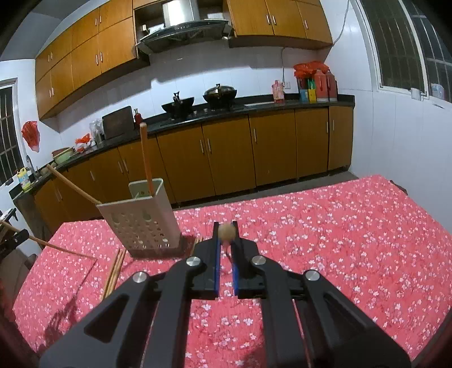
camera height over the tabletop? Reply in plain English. The camera is at 25.5 centimeters.
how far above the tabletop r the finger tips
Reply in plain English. The tips are 16.2 centimeters up.
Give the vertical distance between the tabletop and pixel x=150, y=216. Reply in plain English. It's 10.5 centimeters up.
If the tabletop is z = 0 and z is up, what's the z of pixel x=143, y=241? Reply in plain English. Its height is 4.6 centimeters.
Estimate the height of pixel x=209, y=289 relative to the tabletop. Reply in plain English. It's 18.9 centimeters up.
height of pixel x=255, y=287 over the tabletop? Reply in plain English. Its height is 18.5 centimeters.
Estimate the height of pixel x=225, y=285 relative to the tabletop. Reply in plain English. It's 0.0 centimeters up.
